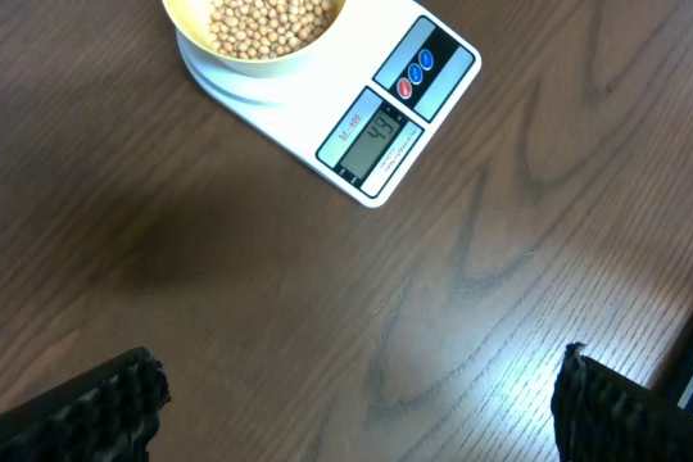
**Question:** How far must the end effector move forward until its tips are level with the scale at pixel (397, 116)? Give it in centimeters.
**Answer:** Approximately 25.0 cm.

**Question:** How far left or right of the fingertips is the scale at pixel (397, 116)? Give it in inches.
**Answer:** Right by 1.0 in.

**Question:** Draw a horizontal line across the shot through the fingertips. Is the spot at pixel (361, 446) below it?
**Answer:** Yes.

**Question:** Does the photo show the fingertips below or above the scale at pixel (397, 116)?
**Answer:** Below.

